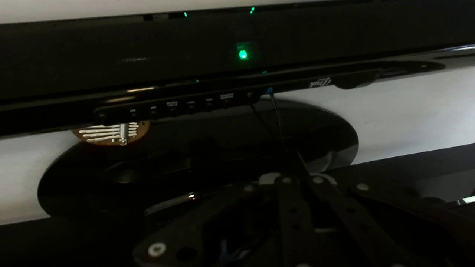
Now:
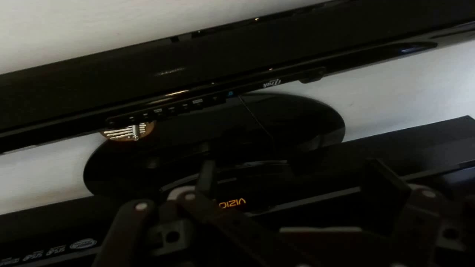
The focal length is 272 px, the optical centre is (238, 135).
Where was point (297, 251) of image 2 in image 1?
on the gripper
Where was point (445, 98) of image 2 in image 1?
[453, 123]
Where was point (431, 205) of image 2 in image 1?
on the gripper
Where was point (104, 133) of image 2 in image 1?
[79, 133]
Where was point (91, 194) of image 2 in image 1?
[46, 215]
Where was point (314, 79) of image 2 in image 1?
[362, 84]
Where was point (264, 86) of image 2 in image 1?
[310, 85]
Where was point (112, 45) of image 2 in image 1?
[106, 13]
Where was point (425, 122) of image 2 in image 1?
[430, 147]
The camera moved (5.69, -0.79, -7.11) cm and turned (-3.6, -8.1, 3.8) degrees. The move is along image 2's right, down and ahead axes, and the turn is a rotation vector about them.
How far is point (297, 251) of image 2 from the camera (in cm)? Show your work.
Same point in image 1: it moves with the camera, so can't triangulate
Estimated depth: about 7.6 cm
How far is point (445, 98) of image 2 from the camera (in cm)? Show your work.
Same point in image 1: (453, 123)
Lens distortion: small
Corrected for the turn = (453, 123) rotated by (3.6, 8.1, -3.8) degrees = (524, 85)
Disparity in x = 524 - 445 = 79 px
Pixels from centre = 524 - 238 = 286 px
Depth = (focal length * move right - pixels from centre * move ahead) / disparity = (272 * 5.69 - 286 * (-7.11)) / 79 = (1547.68 - (-2033.46)) / 79 = 3581.14 / 79 = 45.3 cm
